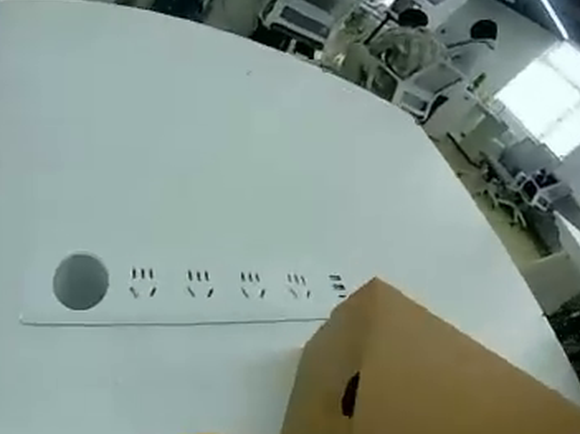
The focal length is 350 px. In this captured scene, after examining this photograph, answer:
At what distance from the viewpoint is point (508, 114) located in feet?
13.854

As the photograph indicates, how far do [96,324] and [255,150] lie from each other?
0.254 m

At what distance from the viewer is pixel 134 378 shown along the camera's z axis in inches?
6.75

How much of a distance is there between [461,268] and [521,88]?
215.37 inches

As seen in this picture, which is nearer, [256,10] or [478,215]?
[478,215]

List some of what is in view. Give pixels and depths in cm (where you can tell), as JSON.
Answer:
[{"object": "white table", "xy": [96, 137]}, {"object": "white power strip", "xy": [177, 287], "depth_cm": 22.8}]

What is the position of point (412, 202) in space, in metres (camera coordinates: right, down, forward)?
(0.181, -0.025, 0.503)

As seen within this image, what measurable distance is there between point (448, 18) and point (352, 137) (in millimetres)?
6651

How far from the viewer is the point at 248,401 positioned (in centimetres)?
19.2

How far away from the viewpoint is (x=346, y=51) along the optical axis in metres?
2.796

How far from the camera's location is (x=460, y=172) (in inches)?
141.57

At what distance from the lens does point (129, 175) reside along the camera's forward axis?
0.275 meters

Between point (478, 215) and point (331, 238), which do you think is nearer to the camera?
point (331, 238)

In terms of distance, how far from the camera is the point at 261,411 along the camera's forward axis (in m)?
0.190

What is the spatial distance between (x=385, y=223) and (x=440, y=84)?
8.505 feet

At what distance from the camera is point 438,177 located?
654 mm

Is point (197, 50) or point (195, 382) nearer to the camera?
point (195, 382)

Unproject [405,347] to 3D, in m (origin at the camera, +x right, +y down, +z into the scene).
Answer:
(0.056, 0.064, 0.156)
